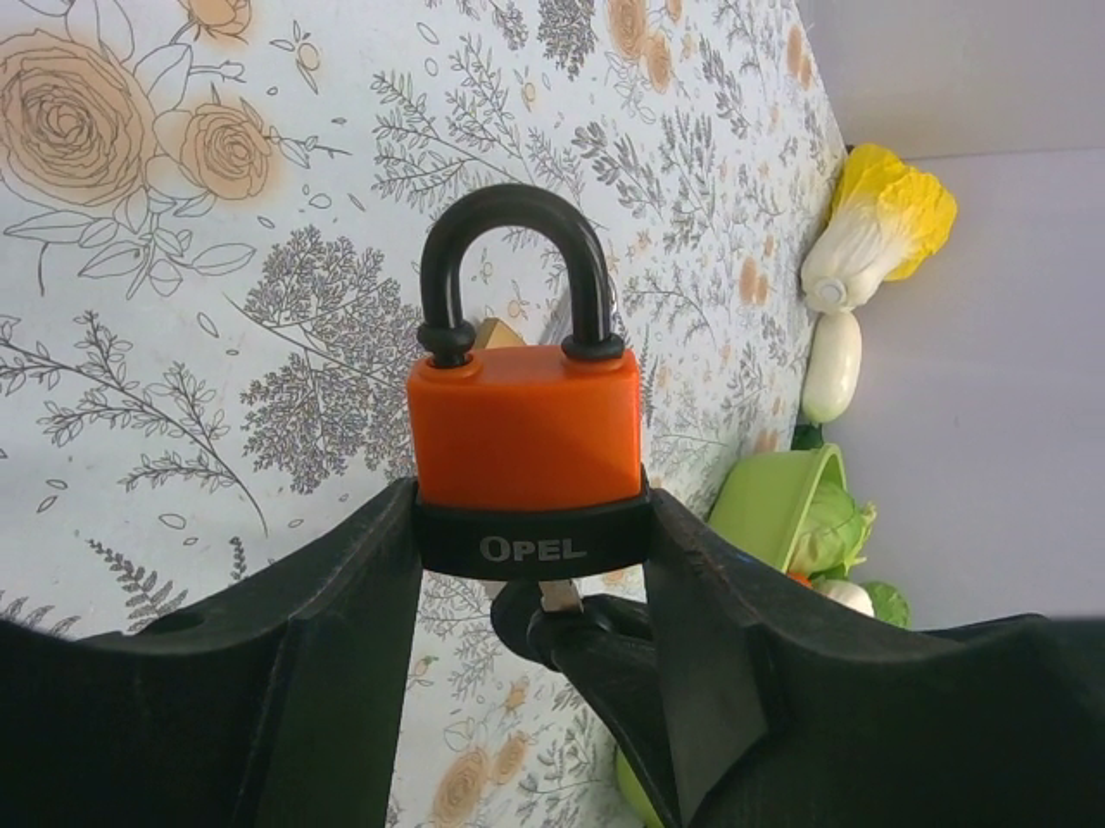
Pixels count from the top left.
- Give your best guess for how wide the padlock is.
- 1.6 in
- What's the biggest dimension of the padlock?
- 2.8 in
- What depth would a depth sensor at the camera report for the padlock?
- 4.7 in
